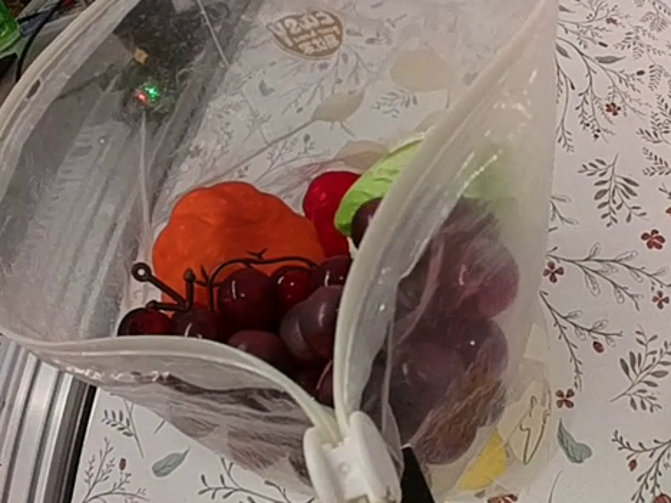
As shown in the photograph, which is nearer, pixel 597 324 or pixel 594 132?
pixel 597 324

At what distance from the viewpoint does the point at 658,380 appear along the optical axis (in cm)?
23.9

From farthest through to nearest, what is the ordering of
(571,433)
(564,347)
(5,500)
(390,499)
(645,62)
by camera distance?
(645,62)
(5,500)
(564,347)
(571,433)
(390,499)

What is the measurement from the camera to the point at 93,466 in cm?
29.1

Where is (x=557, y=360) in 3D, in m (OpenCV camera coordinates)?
(0.129, 0.066, 0.263)

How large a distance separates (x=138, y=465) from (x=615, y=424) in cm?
29.5

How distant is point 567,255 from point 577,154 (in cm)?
9.0

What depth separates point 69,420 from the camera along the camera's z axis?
314mm

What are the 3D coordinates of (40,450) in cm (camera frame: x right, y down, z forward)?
(-22.3, 15.2, 30.4)

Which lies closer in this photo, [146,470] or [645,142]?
[146,470]

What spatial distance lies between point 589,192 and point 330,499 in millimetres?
314

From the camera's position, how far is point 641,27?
1.274ft

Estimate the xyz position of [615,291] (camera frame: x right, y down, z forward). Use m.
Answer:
(0.176, 0.028, 0.273)

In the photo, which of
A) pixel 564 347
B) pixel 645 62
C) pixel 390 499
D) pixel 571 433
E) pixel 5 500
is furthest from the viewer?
pixel 645 62

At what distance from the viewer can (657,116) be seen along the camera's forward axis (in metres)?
0.330

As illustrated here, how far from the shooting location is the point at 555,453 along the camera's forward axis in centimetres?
23.7

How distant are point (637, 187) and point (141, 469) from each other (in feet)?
1.294

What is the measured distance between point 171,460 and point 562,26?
0.500 m

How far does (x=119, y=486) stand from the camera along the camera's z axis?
0.280 metres

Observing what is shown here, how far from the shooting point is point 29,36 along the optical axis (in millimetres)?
688

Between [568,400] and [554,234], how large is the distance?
0.113 meters

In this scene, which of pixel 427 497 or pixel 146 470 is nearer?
pixel 427 497

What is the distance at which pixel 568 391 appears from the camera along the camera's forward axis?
252 mm
